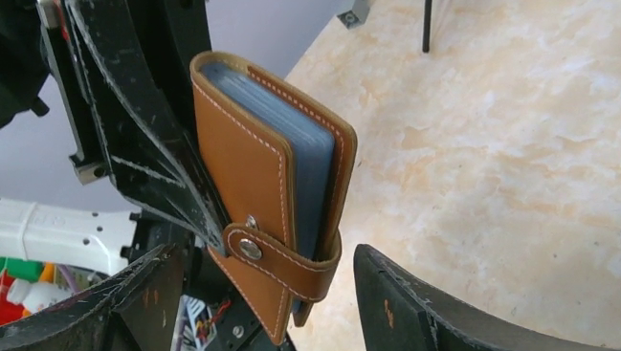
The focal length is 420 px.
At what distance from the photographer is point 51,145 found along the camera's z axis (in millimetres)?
639

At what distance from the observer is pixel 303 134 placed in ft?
0.431

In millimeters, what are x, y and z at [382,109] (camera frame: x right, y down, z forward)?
(84, -78, 508)

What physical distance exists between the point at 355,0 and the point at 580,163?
402 millimetres

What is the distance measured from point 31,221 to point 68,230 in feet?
0.122

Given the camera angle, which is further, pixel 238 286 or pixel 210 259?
pixel 210 259

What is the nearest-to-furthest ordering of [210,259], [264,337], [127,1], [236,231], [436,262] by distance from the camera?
[236,231], [127,1], [436,262], [264,337], [210,259]

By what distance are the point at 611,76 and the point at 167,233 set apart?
0.434 meters

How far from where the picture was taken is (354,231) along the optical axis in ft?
1.463

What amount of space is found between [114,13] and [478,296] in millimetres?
312

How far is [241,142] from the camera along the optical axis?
5.40 inches

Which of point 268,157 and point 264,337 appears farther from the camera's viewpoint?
point 264,337

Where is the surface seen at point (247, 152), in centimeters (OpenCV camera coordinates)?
(-2.1, -0.8, 13.7)

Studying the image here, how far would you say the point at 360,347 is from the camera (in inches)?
14.78

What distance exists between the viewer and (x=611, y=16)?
1.218 ft

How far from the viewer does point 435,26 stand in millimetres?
514

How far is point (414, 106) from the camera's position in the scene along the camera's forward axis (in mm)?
474

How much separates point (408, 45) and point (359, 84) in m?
0.076

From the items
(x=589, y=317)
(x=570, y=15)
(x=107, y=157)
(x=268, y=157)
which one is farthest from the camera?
(x=570, y=15)

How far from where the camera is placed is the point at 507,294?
0.317 metres

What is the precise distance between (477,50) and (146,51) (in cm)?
36.9

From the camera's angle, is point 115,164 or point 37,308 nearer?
point 115,164

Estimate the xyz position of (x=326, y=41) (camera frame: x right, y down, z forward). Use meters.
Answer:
(0.024, -0.213, 0.675)
